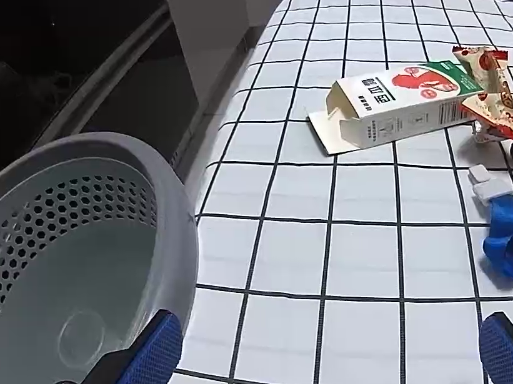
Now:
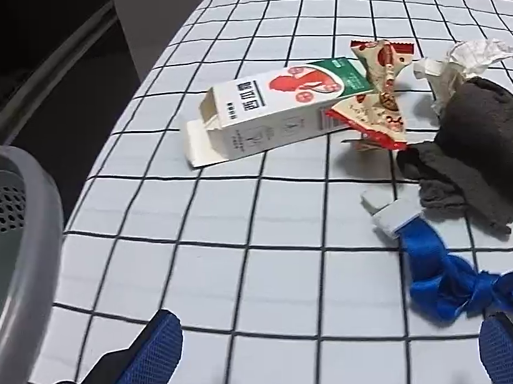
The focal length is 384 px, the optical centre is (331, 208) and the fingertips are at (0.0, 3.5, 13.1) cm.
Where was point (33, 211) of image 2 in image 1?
[162, 192]
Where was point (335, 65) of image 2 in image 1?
[445, 68]
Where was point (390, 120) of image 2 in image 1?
[509, 116]
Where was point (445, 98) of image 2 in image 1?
out of view
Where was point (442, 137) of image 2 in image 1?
out of view
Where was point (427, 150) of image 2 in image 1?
out of view
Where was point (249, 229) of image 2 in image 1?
[397, 209]
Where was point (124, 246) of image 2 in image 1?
[271, 227]
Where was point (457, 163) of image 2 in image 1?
out of view
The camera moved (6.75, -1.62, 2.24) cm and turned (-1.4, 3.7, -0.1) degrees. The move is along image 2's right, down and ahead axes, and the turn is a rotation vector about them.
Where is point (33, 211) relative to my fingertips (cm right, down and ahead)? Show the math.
Same point in image 1: (162, 192)
Lens distortion: too large to triangulate
Estimated depth ≈ 17.7 cm
Right of the camera ≈ -17.7 cm
Down from the camera ≈ 0.2 cm
Offset = (right, down, depth) - fingertips = (-17.7, 0.2, 17.7) - (0.0, 3.5, 13.1) = (-17.7, -3.3, 4.6) cm
Between the fingers? no
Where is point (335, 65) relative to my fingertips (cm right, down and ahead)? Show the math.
Same point in image 1: (445, 68)
Lens distortion: too large to triangulate
Estimated depth ≈ 25.5 cm
Right of the camera ≈ 0.3 cm
Down from the camera ≈ -10.0 cm
Offset = (right, down, depth) - fingertips = (0.3, -10.0, 25.5) - (0.0, 3.5, 13.1) = (0.3, -13.5, 12.4) cm
Between the fingers? no
